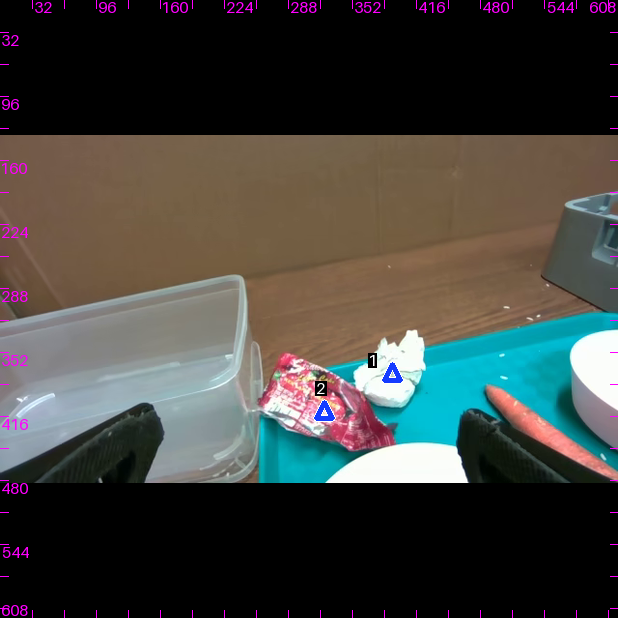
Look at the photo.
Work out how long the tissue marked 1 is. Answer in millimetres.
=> 79
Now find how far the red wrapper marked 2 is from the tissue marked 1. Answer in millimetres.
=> 72
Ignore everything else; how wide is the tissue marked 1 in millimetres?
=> 48
